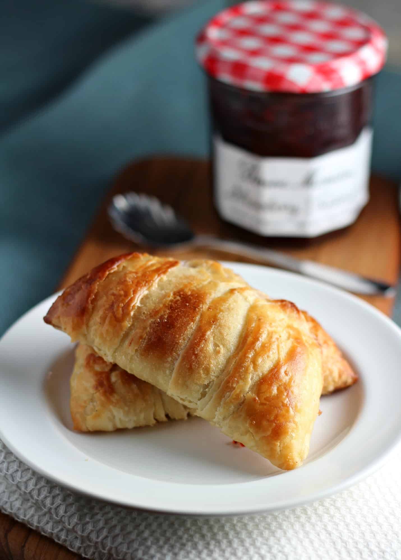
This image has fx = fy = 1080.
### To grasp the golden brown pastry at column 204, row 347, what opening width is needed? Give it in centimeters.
4.7

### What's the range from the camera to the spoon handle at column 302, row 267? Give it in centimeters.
49.0

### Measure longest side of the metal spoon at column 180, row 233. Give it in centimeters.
14.3

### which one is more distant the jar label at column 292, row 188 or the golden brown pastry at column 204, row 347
jar label

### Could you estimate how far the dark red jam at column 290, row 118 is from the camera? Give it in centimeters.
47.7

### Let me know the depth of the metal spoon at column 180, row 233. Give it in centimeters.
52.4

